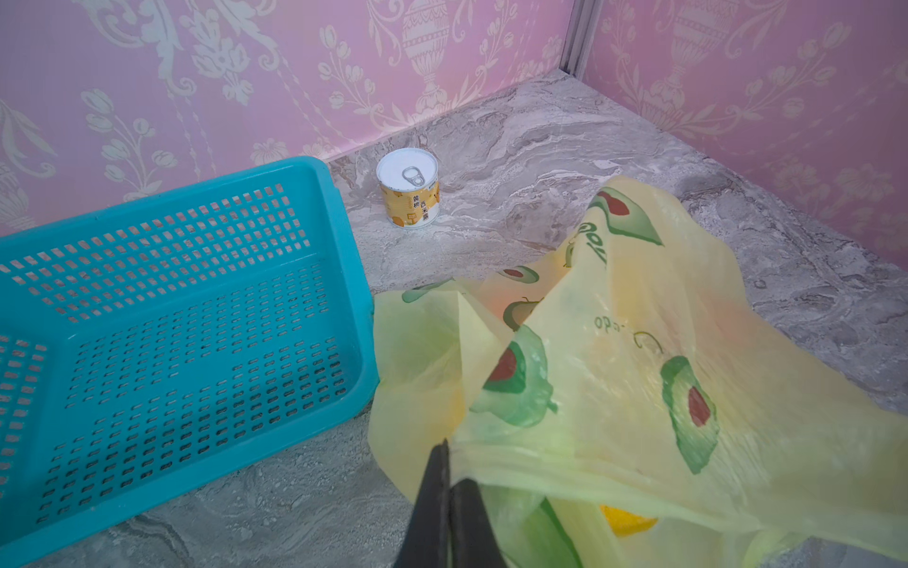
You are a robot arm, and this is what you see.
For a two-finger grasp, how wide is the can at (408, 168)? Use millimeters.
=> 67 mm
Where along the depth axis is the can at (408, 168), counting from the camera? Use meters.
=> 0.388 m
